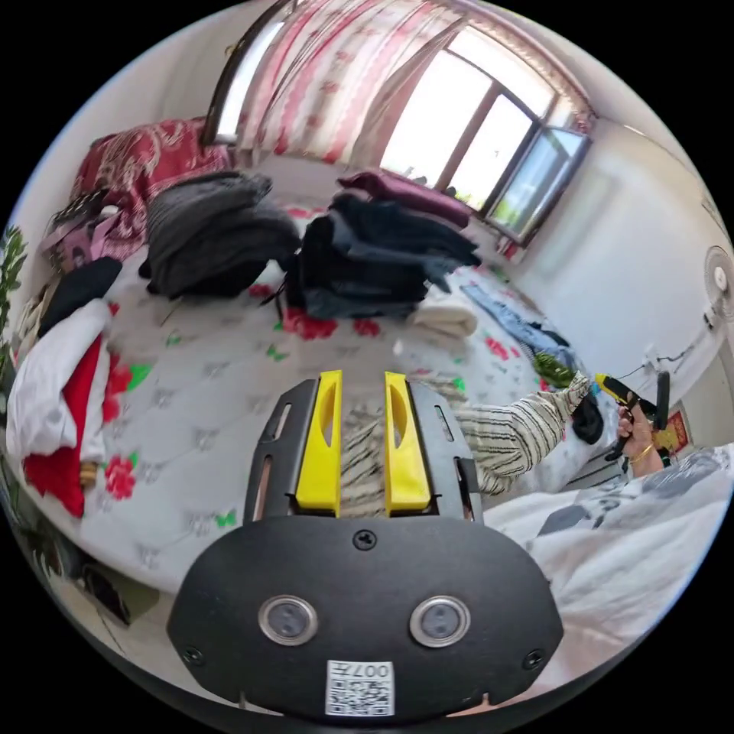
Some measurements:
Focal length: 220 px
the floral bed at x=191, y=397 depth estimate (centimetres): 32.7
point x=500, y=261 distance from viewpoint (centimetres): 197.2
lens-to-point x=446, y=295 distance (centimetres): 73.1
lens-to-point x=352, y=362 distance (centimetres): 52.0
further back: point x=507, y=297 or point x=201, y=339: point x=507, y=297
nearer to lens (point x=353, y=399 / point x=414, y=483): point x=414, y=483
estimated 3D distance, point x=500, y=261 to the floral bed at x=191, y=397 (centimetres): 277.9
